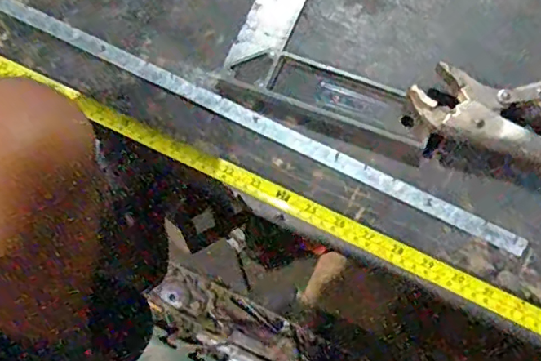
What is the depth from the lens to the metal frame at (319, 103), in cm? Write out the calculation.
Edge pixels: (219, 75), (422, 143)
Actual size across the view: about 18.5 cm
Size in pixels = sqrt((422 - 219)^2 + (143 - 75)^2) = 214 px
Focal length: about 530 px
Distance from the camera = focal length * actual size / size in pixels = 530 * 18.5 / 214 = 45.8 cm
